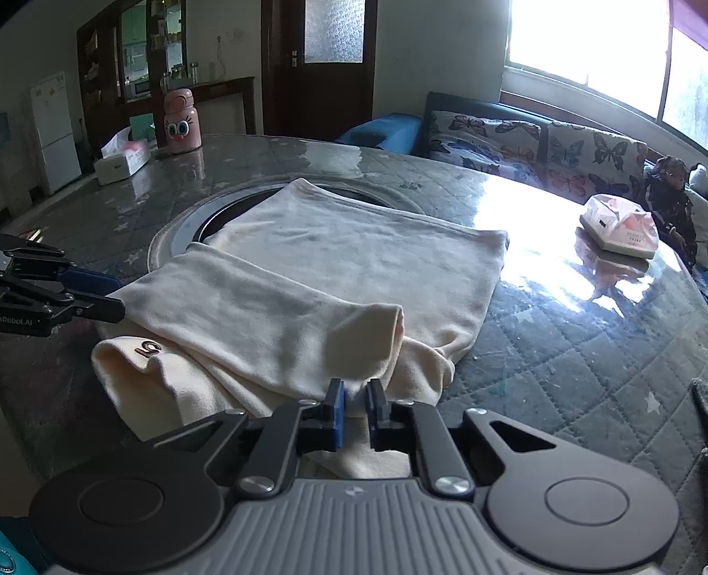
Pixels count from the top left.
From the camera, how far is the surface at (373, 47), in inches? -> The surface at (373, 47) sits about 67 in away.
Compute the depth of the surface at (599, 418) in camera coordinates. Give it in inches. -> 7 in or so.
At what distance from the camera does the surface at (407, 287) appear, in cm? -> 27 cm, roughly.
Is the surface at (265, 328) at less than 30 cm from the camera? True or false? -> True
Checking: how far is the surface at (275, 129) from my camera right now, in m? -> Looks like 2.33 m.
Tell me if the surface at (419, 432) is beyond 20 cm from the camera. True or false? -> False
